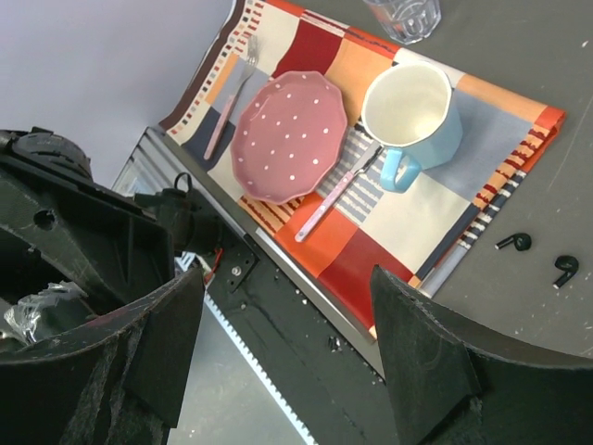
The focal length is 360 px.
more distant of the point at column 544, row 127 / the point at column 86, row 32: point at column 86, row 32
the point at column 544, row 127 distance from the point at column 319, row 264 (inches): 11
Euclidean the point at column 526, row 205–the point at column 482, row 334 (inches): 13
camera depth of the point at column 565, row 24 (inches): 15
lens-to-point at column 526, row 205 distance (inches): 14
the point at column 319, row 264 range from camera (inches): 19
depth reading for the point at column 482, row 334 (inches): 3
